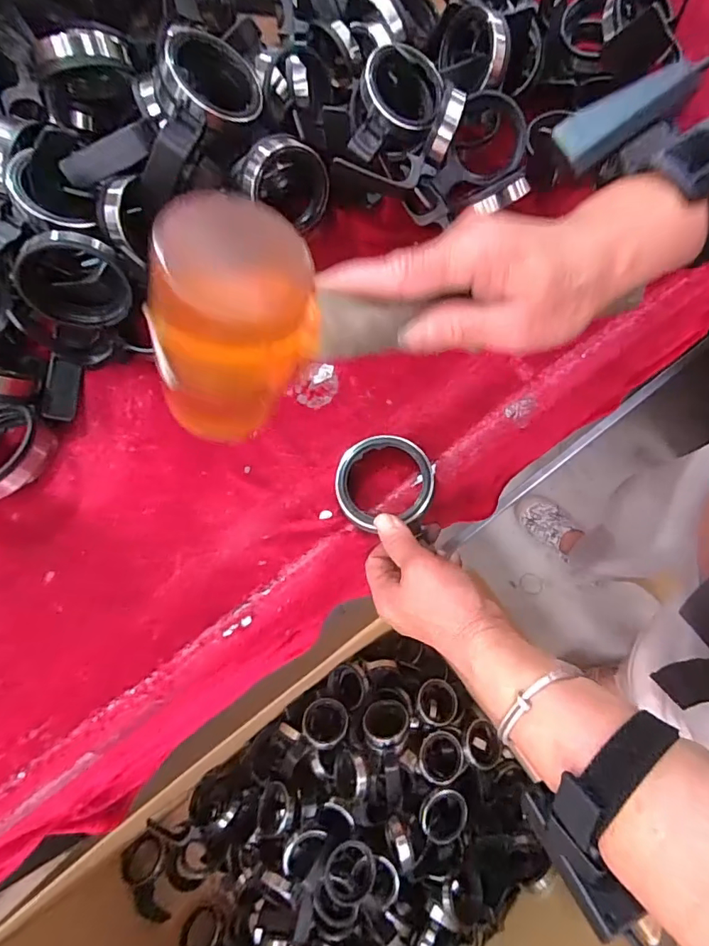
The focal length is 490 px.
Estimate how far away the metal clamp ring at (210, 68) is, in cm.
38.7
